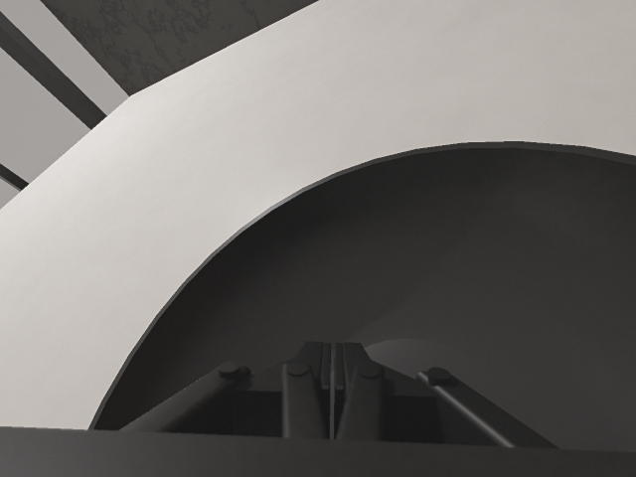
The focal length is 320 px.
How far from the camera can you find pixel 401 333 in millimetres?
119

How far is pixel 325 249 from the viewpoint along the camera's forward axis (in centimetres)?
13.9

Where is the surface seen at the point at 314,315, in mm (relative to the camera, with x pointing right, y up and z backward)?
(-1, -33, -136)

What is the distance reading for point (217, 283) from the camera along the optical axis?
135 mm

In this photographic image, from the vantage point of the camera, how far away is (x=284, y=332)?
13.6 centimetres

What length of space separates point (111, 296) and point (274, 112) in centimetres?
23.0

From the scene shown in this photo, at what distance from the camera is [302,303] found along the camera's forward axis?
13.8cm

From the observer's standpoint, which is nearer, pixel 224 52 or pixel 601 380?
pixel 601 380

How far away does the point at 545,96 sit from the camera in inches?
6.62

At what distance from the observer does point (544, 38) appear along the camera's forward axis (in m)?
0.201

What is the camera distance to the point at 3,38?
50.29 inches

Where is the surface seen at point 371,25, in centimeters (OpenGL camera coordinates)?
(6.2, 24.8, -37.2)

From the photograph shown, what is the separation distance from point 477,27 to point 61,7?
112.8cm

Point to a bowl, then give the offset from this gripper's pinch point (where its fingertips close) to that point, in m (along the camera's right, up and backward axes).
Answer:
(428,286), offset (0.038, 0.021, -0.031)

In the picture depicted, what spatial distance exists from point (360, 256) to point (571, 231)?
0.071 metres

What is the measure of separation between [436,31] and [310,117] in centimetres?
13.2

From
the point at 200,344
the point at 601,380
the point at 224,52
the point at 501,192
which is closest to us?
the point at 601,380

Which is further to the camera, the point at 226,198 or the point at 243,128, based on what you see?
the point at 243,128
